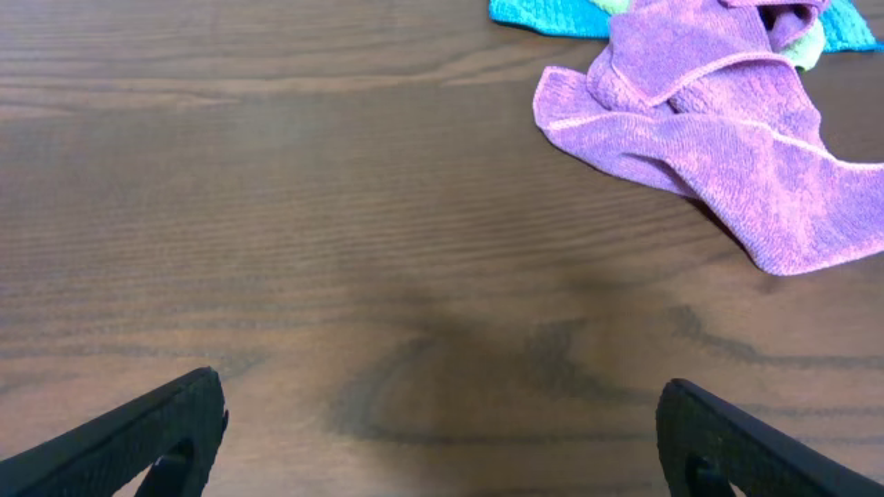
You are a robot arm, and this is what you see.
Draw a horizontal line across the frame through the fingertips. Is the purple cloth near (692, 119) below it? no
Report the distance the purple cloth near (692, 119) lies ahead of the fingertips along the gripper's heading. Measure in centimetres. approximately 17.5 centimeters
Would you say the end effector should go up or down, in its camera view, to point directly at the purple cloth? up
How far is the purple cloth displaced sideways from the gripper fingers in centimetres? right 13.5 centimeters
